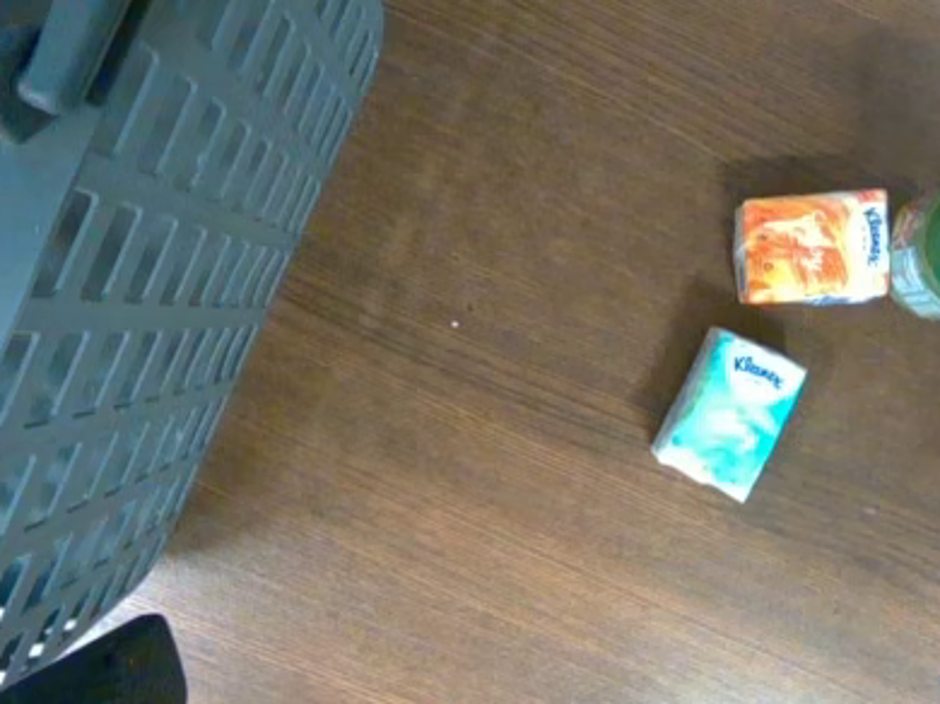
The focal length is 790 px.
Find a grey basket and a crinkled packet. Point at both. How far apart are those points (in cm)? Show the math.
Grey basket: pixel (10, 461), depth ≈ 20.3 cm
Crinkled packet: pixel (729, 413), depth ≈ 39.0 cm
Offset in the image plane ≈ 22.5 cm
Depth offset = 39.0 − 20.3 = 18.7 cm
Total distance = √(offset in the image plane² + depth offset²) = √(22.5² + 18.7²) = 29.3 cm
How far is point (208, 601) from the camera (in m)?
0.418
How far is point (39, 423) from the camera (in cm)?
20.9
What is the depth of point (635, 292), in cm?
41.9
